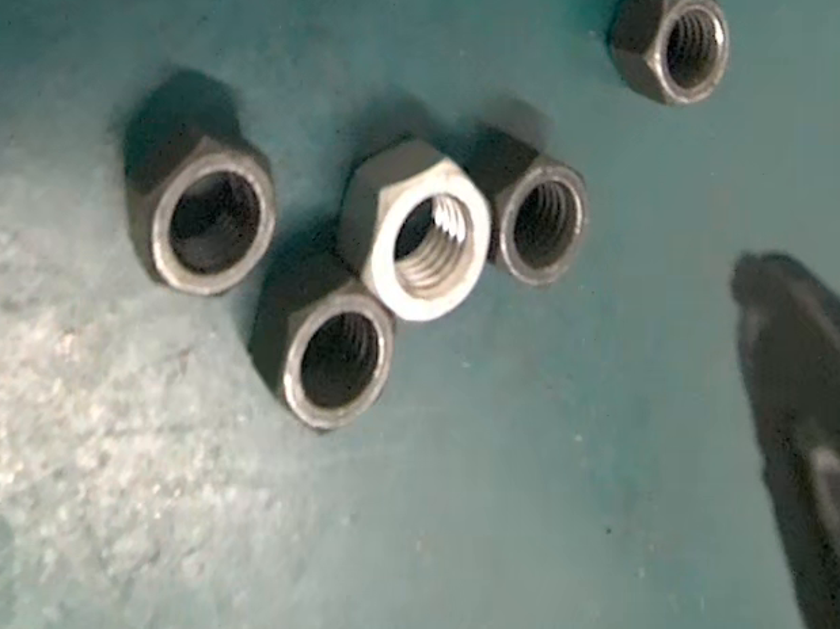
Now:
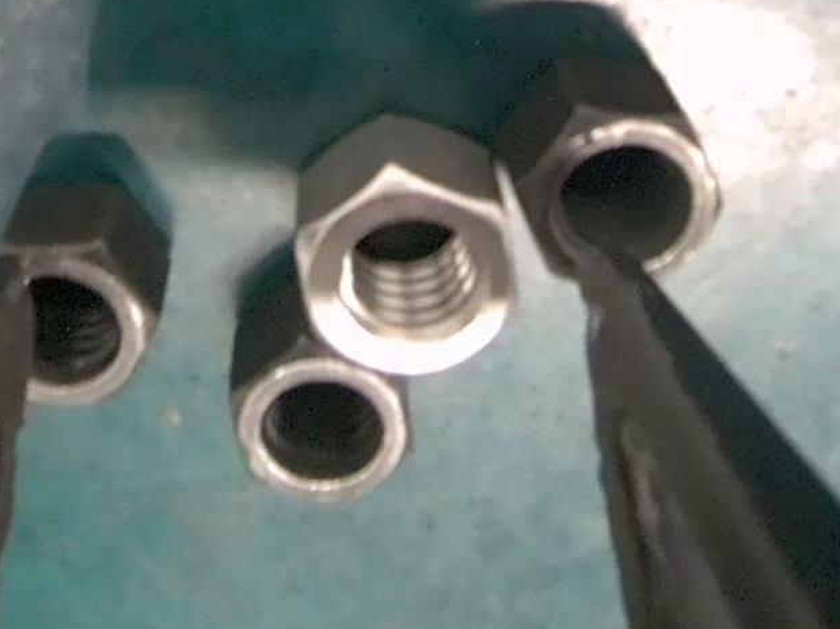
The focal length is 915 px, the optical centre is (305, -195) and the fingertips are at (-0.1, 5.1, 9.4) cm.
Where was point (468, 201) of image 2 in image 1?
[480, 196]
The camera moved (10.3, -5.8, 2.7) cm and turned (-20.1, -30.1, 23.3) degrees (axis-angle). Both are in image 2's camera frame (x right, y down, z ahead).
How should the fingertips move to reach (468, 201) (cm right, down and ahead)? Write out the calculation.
In image 1: (480, 196)
Lens distortion: small
Corrected for the turn = (480, 196) rotated by (20.1, 30.1, -23.3) degrees = (1171, -316)
Parallax in x = 1171 - 468 = 703 px
Pixels from centre = 1171 - 305 = 866 px
Depth = (focal length * move right - pixels from centre * move ahead) / parallax = (915 * 10.3 - 866 * 2.7) / 703 = (9424.5 - 2338.2) / 703 = 7086.3 / 703 = 10.1 cm
Right of the camera ≈ 1.8 cm
Down from the camera ≈ 4.1 cm
From the fingertips = (right, down, depth) - fingertips = (1.8, 4.1, 10.1) - (-0.1, 5.1, 9.4) = (1.9, -1.0, 0.7) cm
Between the fingers? maybe
